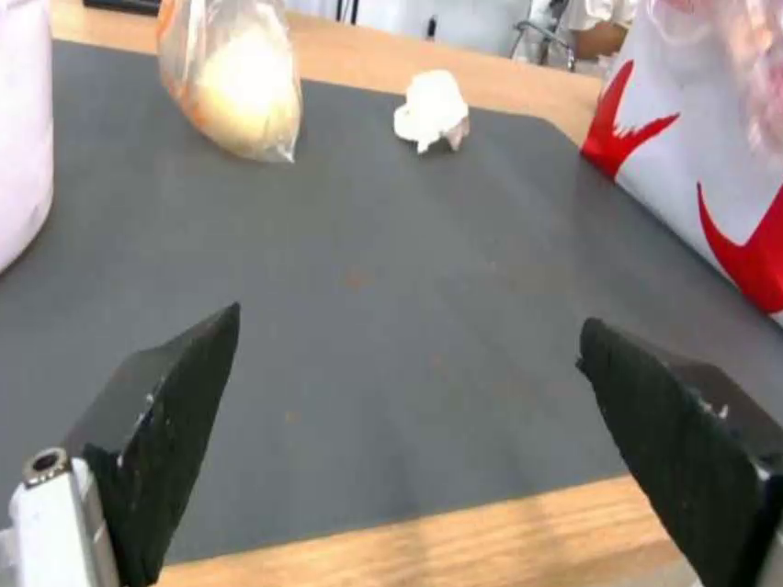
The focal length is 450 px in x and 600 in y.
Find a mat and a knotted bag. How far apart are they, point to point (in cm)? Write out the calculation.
Mat: at (376, 303), depth ≈ 25.1 cm
Knotted bag: at (232, 79), depth ≈ 28.8 cm
Difference in the image plane ≈ 14.4 cm
Depth difference = 28.8 - 25.1 = 3.7 cm
Distance = √(difference in the image plane² + depth difference²) = √(14.4² + 3.7²) = 14.9 cm
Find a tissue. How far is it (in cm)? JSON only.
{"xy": [431, 111], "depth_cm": 38.3}
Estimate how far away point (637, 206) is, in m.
0.433
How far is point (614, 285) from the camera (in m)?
0.316
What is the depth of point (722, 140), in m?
0.340
